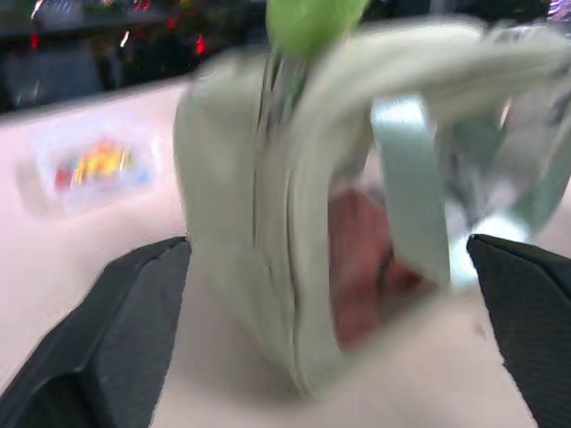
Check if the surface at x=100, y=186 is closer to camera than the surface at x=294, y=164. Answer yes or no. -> No.
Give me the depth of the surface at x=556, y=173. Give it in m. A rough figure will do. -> 0.22 meters.
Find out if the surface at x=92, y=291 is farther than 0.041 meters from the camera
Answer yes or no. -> Yes.
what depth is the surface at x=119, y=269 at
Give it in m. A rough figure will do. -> 0.08 meters.
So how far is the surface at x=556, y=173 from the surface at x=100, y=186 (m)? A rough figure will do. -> 0.37 meters.
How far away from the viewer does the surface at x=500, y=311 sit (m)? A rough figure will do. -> 0.09 meters.
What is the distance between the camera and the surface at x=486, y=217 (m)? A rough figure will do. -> 0.22 meters.
